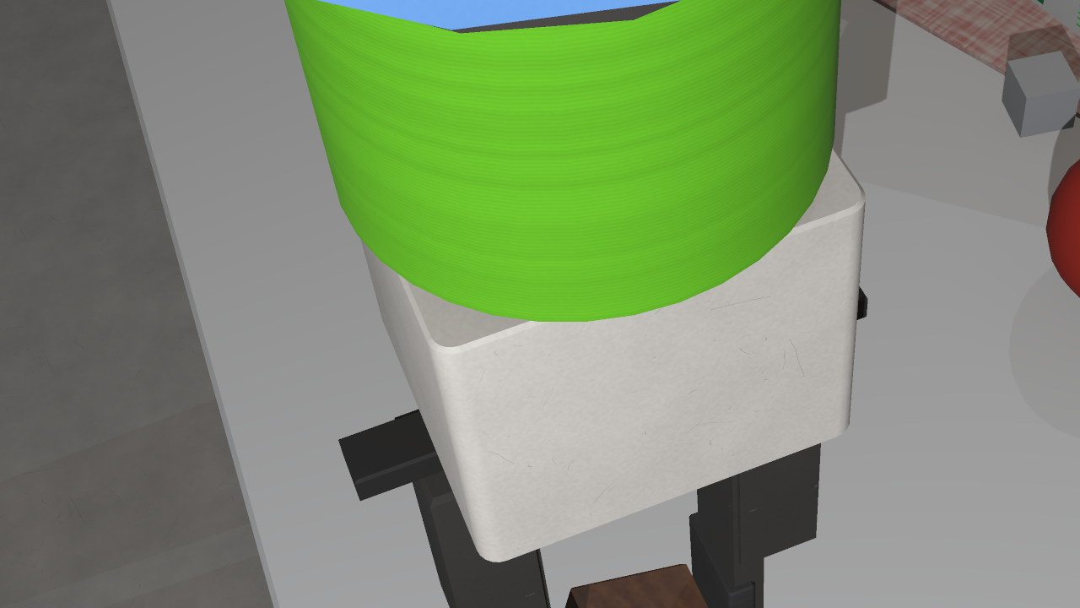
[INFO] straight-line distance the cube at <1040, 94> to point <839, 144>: 8 centimetres
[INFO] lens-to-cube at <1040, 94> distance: 63 centimetres
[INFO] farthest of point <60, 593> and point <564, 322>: point <60, 593>
